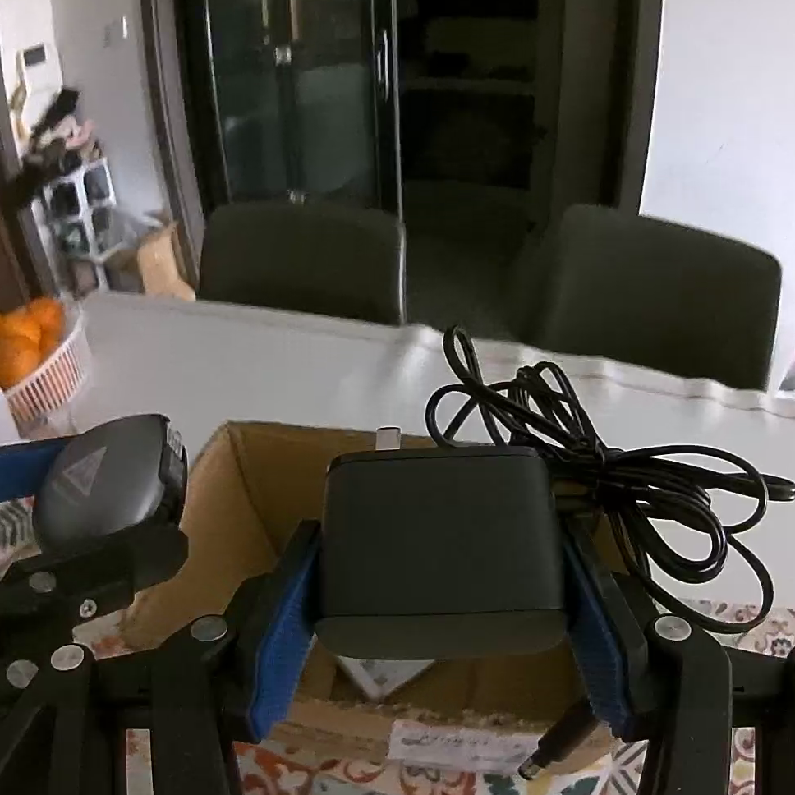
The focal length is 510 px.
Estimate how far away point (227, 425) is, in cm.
28.3
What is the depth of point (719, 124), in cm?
100.0
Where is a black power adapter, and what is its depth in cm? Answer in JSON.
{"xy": [440, 541], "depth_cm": 10.3}
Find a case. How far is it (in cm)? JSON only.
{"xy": [103, 484], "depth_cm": 12.1}
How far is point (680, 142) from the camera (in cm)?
106.5
